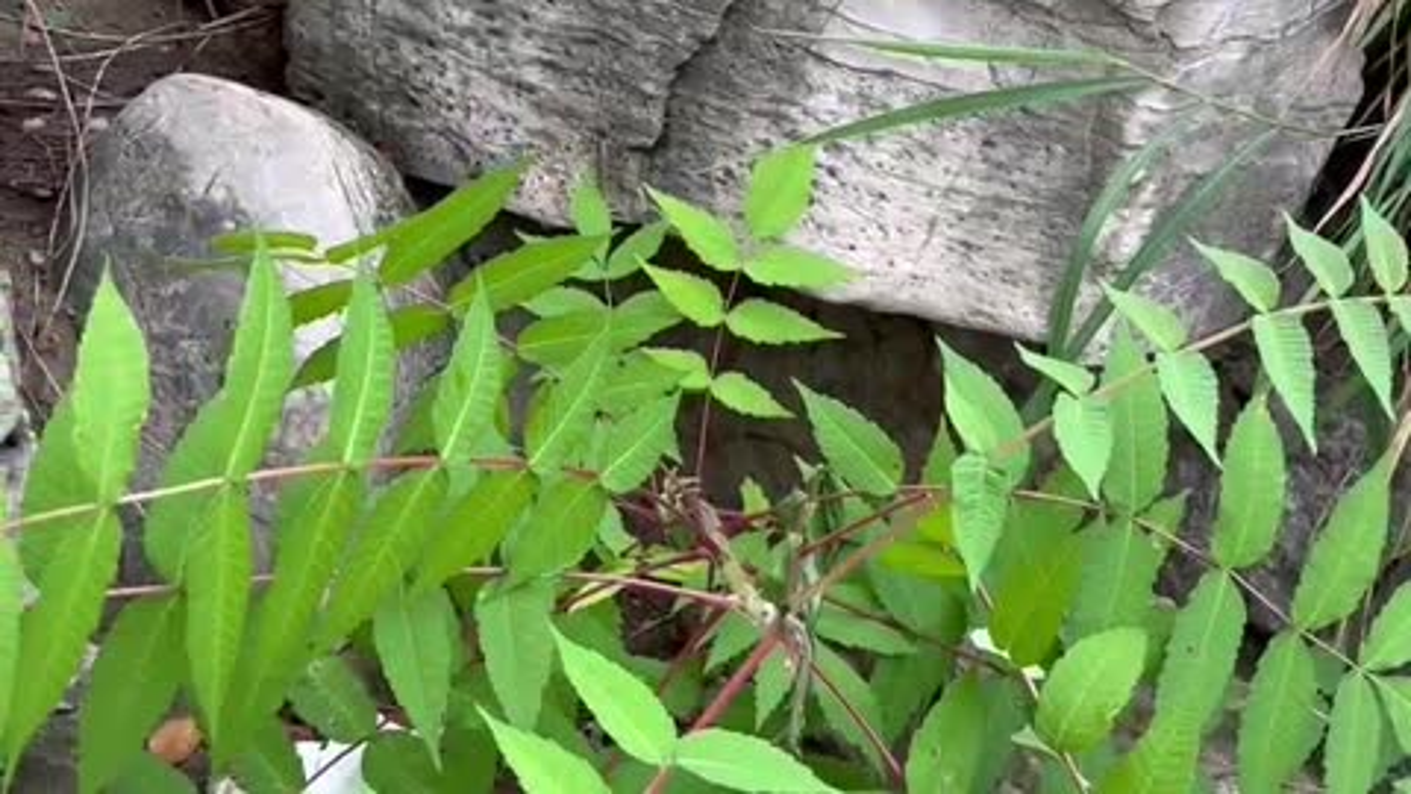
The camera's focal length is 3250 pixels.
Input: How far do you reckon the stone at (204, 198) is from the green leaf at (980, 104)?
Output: 0.44 metres
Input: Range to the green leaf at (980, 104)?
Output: 1.56 metres
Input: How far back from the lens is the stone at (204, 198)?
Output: 1.74 metres
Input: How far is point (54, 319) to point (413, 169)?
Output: 0.22 metres
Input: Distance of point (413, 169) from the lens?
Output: 1.83 metres
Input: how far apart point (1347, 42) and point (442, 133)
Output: 0.50 metres
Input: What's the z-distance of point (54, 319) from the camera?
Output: 1.82 metres
